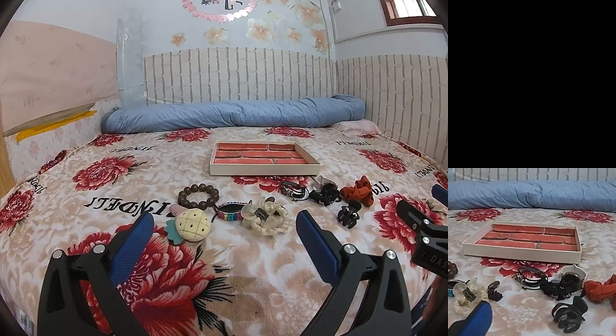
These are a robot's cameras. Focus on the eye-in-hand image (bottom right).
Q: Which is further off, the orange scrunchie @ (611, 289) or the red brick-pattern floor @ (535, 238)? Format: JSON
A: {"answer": "red brick-pattern floor"}
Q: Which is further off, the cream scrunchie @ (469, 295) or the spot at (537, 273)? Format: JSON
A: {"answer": "spot at (537, 273)"}
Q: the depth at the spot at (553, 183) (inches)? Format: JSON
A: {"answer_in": 45.5}
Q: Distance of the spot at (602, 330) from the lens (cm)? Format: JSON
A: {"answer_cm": 25.8}
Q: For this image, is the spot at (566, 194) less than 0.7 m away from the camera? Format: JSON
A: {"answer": false}
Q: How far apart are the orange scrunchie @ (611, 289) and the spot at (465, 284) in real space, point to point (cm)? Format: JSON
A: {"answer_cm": 26.8}
